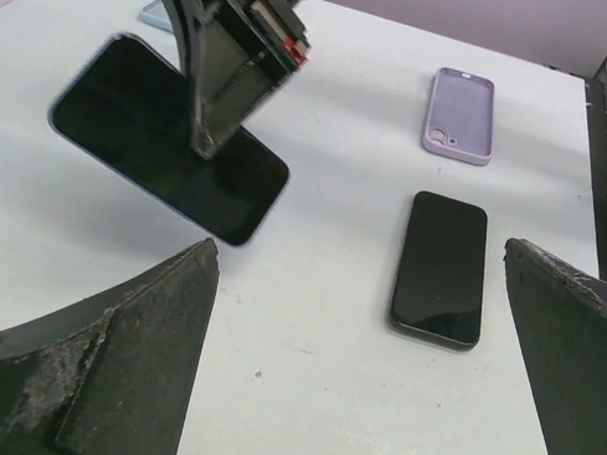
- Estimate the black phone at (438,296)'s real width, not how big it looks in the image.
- approx. 2.8 inches
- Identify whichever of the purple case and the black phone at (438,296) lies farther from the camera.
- the purple case
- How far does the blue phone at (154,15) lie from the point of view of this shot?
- approx. 23.4 inches
